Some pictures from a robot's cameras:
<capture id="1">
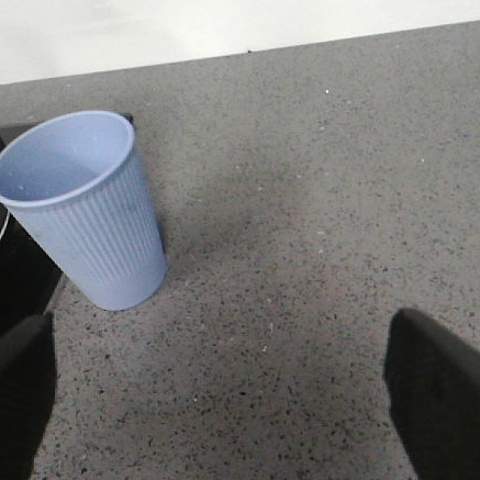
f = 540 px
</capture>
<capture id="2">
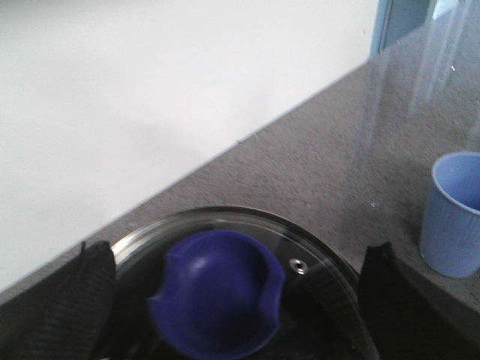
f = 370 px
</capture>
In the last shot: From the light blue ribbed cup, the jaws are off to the left as seen in the photo.
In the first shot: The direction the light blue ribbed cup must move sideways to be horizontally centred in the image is right.
